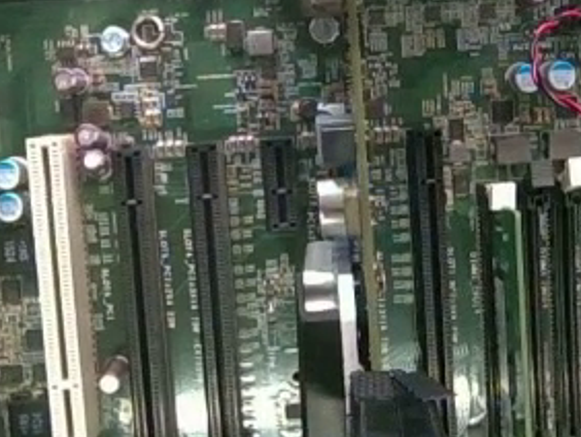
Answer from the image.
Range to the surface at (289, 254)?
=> 23.4 cm
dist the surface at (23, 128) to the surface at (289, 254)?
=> 8.2 cm
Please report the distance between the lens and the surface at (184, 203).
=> 23.2 cm
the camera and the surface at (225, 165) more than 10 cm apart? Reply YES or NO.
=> YES
